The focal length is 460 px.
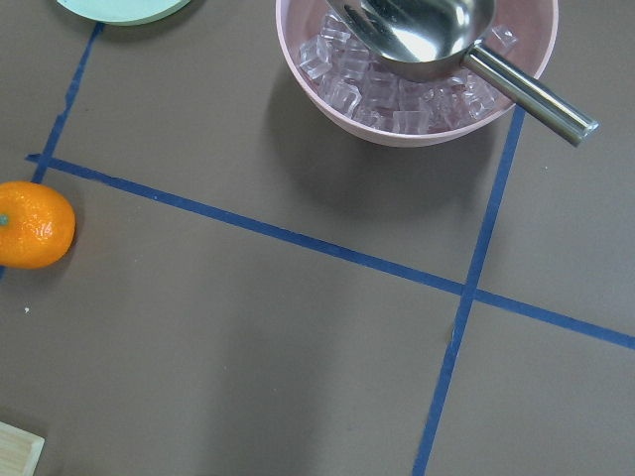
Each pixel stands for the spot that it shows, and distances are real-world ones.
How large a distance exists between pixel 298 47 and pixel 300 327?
0.23 m

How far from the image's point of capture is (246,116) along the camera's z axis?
1.375ft

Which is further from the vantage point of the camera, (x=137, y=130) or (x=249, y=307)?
(x=137, y=130)

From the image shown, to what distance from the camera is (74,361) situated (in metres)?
0.40

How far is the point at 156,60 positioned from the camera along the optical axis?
43.1 centimetres

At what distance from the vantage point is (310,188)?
1.335 feet

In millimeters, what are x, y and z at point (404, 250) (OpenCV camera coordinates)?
(74, 12, 395)

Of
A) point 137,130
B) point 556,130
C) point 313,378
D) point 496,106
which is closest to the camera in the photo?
point 556,130

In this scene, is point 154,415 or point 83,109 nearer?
point 154,415

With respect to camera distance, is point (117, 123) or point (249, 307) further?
point (117, 123)

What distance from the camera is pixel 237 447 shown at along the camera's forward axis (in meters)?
0.38

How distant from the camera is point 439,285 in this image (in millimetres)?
390

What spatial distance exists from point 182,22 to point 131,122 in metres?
0.11

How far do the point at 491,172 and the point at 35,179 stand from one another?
0.41 m

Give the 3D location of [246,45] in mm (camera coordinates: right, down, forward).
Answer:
(-67, -179, 429)

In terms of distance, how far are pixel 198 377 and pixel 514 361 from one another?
0.26 meters

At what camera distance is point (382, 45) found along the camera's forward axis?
1.079 feet

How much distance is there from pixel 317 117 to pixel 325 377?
8.99 inches

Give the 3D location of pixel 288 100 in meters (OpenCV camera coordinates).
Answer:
(-0.028, -0.124, 0.419)

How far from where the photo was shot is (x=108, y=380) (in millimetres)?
393

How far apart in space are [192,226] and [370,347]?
0.614 feet

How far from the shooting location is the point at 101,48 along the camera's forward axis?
0.43 metres

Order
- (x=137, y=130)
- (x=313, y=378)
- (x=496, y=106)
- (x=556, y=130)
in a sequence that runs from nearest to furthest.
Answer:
(x=556, y=130) < (x=496, y=106) < (x=313, y=378) < (x=137, y=130)
